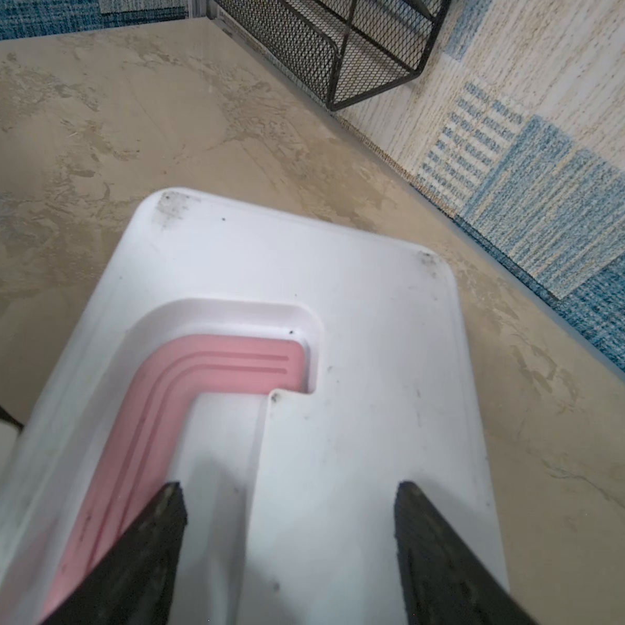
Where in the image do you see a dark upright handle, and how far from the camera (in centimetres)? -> I can't spot any dark upright handle.
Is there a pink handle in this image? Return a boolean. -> true
